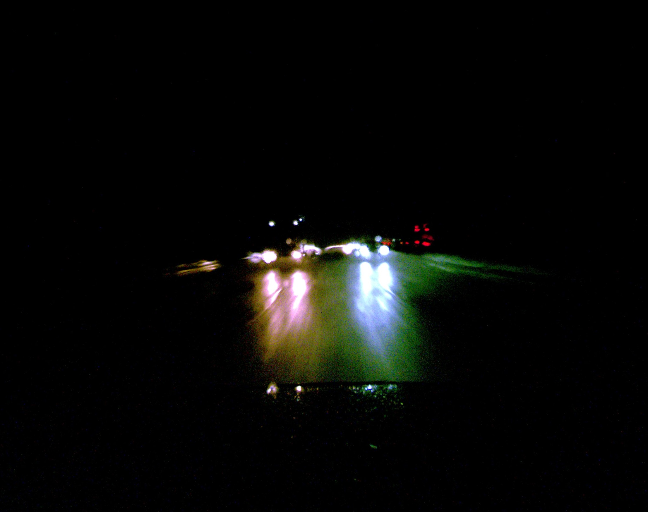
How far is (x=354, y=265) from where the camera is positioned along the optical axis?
834 inches

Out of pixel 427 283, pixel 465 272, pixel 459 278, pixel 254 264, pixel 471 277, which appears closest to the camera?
pixel 427 283

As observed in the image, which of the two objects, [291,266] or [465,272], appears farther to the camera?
[291,266]

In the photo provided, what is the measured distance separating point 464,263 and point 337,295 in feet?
28.0

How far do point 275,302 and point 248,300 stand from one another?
1007mm

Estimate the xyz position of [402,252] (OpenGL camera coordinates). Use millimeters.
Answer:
(7914, 370, -26624)

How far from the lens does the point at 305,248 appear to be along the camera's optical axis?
77.5 ft

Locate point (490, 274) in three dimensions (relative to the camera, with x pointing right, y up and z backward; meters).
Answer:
(7.08, -0.79, -11.14)

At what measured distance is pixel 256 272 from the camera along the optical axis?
1811 centimetres

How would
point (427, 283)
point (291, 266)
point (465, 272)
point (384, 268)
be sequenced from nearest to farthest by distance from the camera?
1. point (427, 283)
2. point (465, 272)
3. point (384, 268)
4. point (291, 266)

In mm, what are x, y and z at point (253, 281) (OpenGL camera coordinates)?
(-3489, -1260, -13268)

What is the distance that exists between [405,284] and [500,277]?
12.3ft

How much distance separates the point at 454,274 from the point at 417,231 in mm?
49953

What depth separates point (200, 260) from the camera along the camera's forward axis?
20790 millimetres

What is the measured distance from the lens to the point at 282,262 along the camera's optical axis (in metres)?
20.8

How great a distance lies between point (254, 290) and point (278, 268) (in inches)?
397

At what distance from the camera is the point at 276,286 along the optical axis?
452 inches

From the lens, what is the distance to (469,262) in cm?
1320

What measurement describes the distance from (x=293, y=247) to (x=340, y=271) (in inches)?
222

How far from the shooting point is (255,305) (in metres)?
7.85

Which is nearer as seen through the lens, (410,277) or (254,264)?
(410,277)

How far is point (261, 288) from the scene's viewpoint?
1111cm
